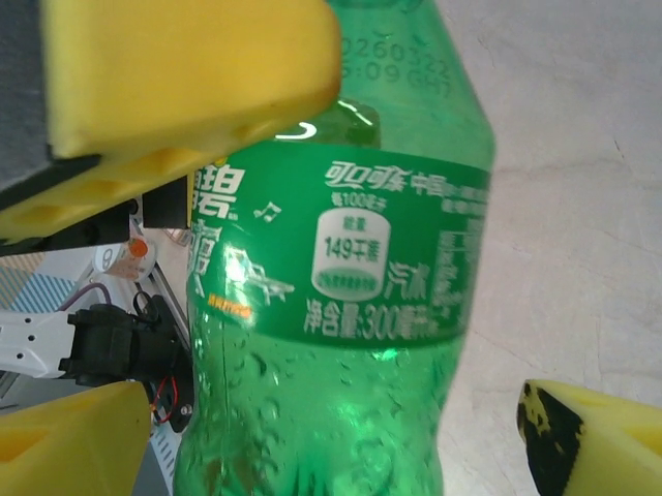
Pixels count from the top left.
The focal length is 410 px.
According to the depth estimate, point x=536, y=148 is 36.8 centimetres from the camera.
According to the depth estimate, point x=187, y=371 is 51.9 centimetres from the camera.
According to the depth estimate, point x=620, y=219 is 31.6 centimetres from the camera.
